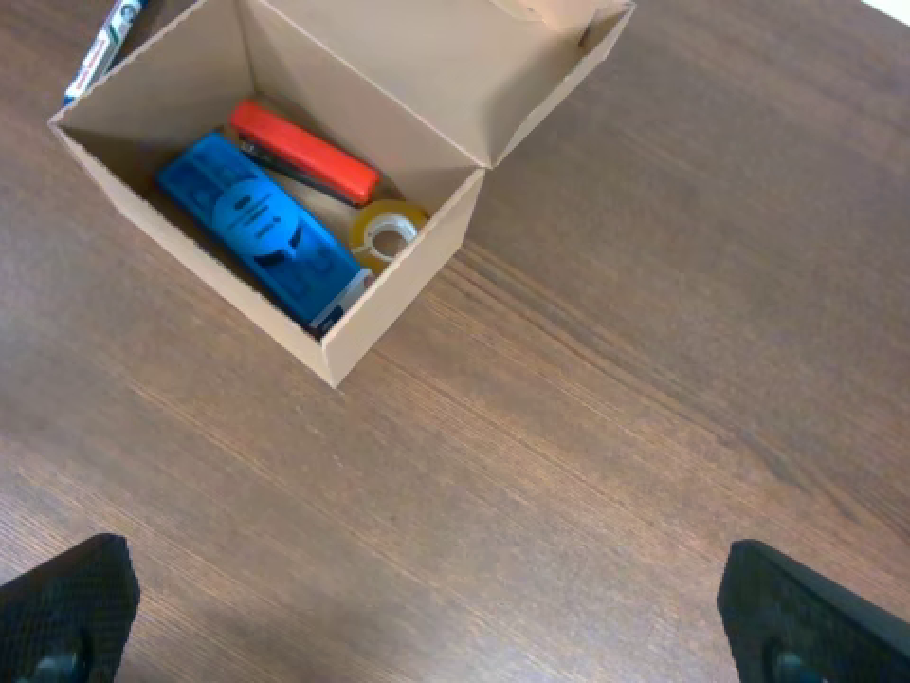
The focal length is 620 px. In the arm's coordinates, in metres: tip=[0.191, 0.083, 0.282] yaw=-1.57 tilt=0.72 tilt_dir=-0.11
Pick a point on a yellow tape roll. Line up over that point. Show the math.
Yellow tape roll: at (391, 217)
Where the gripper would land: (383, 530)
Error right in the picture ≈ -0.002 m
Error up in the picture ≈ 0.202 m
Picture right, in the arm's axes = (cos(yaw), sin(yaw)) = (cos(-1.57), sin(-1.57)) = (0.001, -1.000)
Picture up, in the arm's axes = (-sin(yaw), cos(yaw)) = (1.000, 0.001)
Move = error right × picture right + error up × picture up = -0.002 × (0.001, -1.000) + 0.202 × (1.000, 0.001) = (0.202, 0.002) m
Goal = tip + move = (0.191, 0.083) + (0.202, 0.002) = (0.393, 0.085) m
Distance to move = √(0.202² + 0.002²) = 0.202 m
Lined up before moving (within 0.02 m)? 0.202 ≥ 0.02, so no
